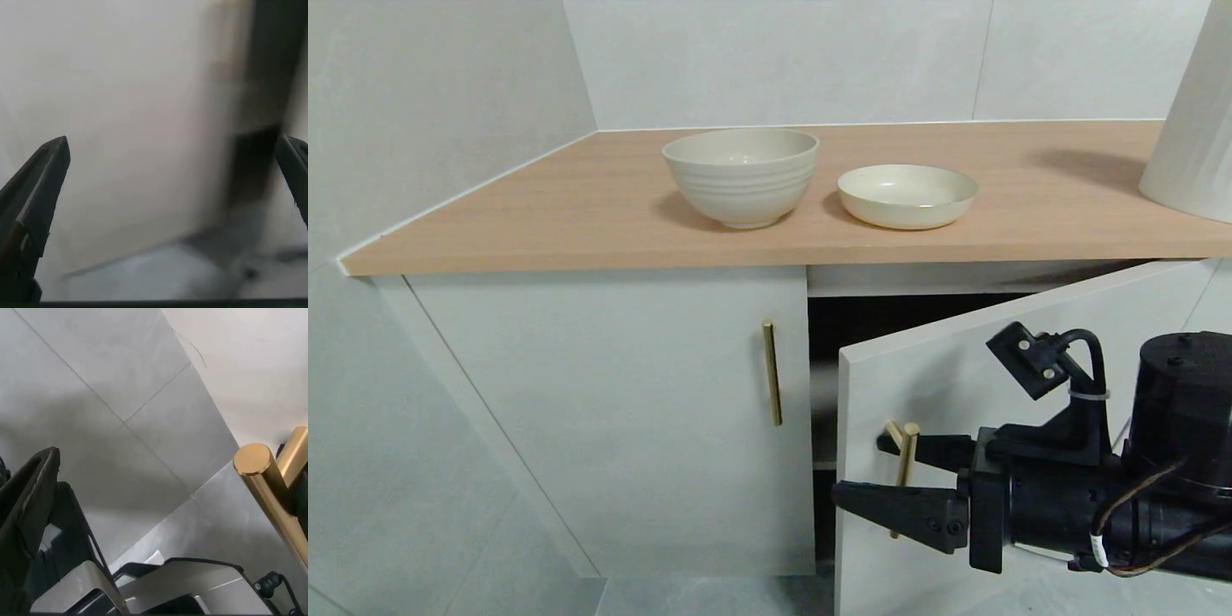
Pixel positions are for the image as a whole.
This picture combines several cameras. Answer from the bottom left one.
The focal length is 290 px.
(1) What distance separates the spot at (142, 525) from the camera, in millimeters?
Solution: Somewhere near 1132 mm.
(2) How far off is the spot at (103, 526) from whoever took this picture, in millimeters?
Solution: Close to 1051 mm.
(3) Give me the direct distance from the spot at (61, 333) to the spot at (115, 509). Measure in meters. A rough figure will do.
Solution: They're about 0.61 m apart.
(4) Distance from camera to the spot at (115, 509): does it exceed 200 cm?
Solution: no
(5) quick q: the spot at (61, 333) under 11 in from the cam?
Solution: no
